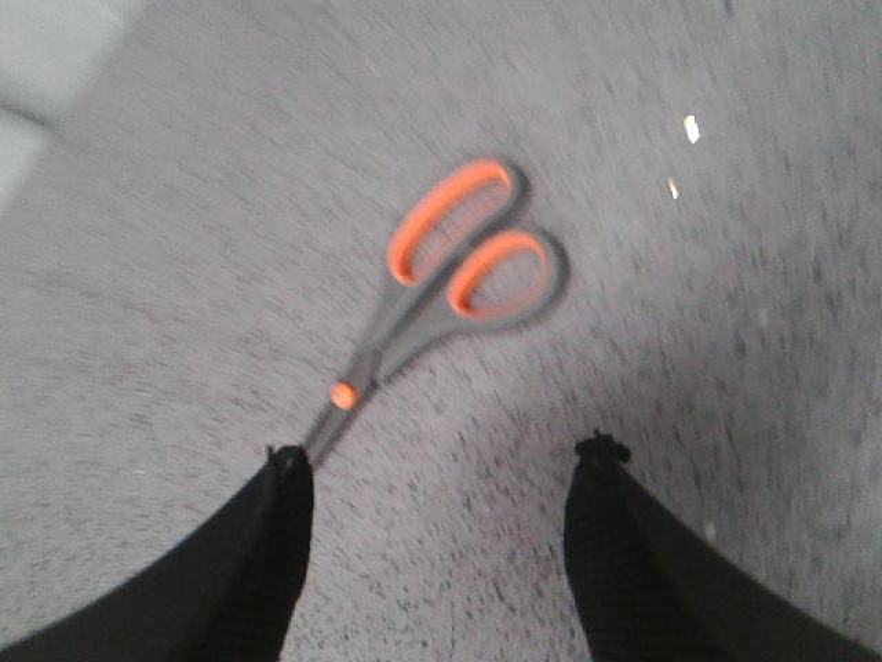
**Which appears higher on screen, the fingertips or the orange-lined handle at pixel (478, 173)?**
the orange-lined handle at pixel (478, 173)

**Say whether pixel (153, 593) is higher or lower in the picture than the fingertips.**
lower

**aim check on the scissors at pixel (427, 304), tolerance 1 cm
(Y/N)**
N

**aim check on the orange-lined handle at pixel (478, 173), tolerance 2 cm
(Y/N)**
N

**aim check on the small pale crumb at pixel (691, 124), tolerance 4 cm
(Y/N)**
N

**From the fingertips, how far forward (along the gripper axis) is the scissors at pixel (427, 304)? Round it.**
around 17 cm

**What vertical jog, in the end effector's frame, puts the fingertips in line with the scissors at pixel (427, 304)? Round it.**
down 3 cm

